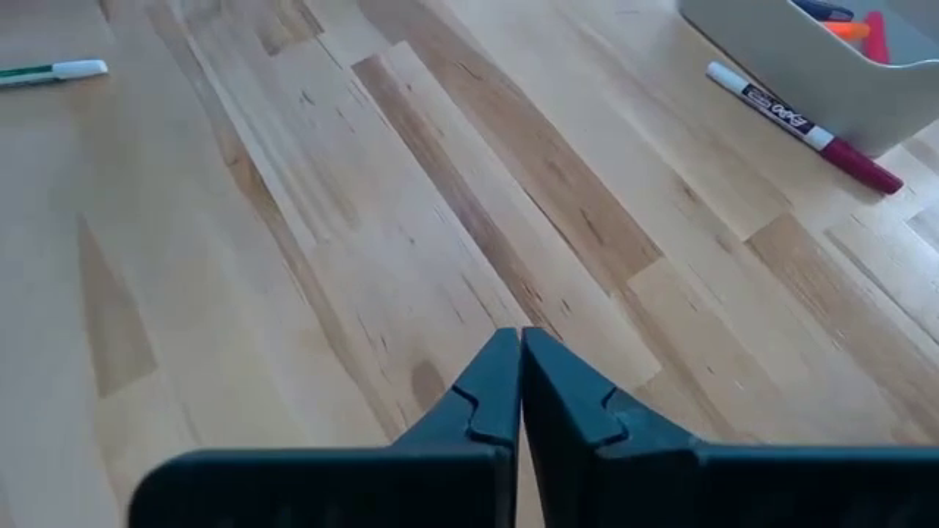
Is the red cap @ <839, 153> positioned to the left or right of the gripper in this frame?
Right

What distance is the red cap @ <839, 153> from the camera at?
About 29.1 cm

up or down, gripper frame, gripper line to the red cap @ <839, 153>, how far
Up 1.7 cm

